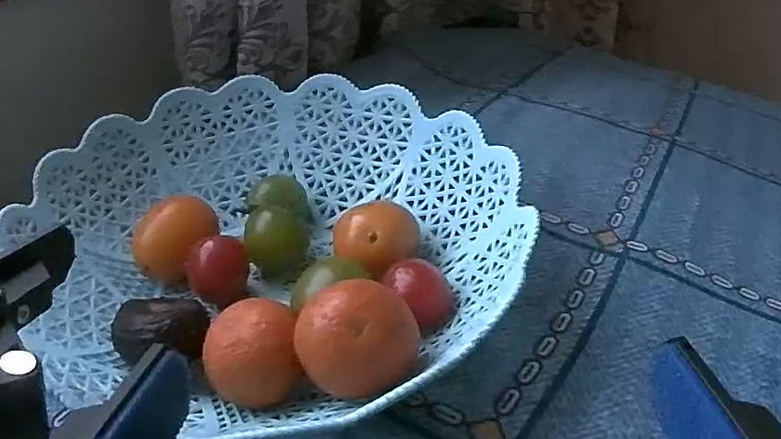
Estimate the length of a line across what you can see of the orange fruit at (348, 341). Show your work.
Real size ≈ 3.8 cm
Edge pixels: (302, 365), (410, 311)
Size in the image = √((410 − 302)² + (365 − 311)²) = 121 px
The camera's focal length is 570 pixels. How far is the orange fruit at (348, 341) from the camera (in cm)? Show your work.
Distance = focal length × real size ÷ size in the image = 570 × 3.8 ÷ 121 = 17.9 cm
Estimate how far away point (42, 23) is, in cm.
30.1
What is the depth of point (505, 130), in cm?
36.5
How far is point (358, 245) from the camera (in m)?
0.224
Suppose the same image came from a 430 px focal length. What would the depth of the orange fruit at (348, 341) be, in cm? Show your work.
Distance = focal length × real size ÷ size in the image = 430 × 3.8 ÷ 121 = 13.5 cm
